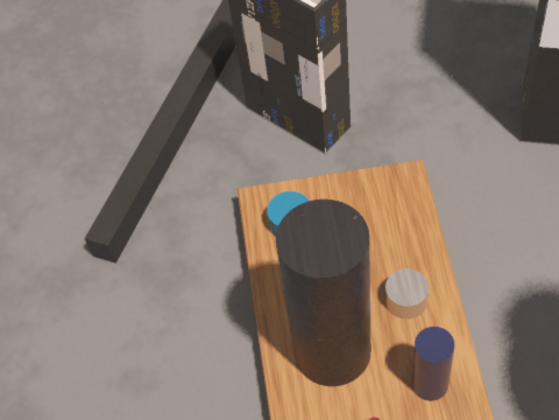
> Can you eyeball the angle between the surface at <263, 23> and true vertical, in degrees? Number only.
0
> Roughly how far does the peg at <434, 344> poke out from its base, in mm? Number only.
28
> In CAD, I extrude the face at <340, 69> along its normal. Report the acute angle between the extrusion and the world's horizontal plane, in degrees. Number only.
0
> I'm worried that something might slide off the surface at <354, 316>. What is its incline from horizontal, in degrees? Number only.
90
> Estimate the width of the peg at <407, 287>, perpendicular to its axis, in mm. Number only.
14
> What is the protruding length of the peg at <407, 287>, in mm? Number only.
9
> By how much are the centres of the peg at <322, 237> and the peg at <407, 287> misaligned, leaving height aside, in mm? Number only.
31
